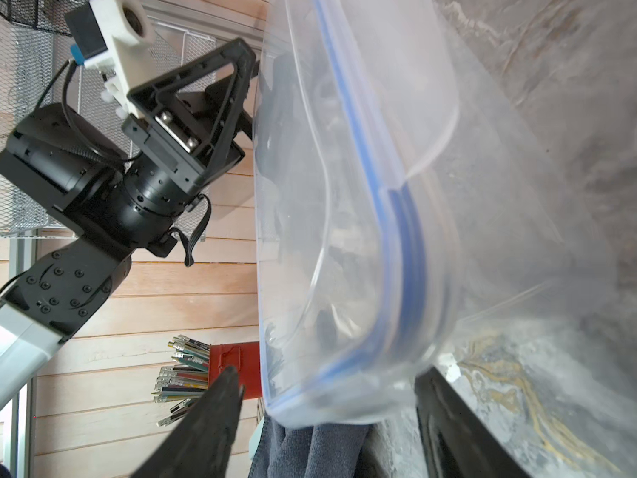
Centering the tool tip on the grey cloth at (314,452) calls for a sideways translation of 1.2 cm left.
Looking down the gripper's axis, the fingertips are behind the grey cloth by 4.7 cm.
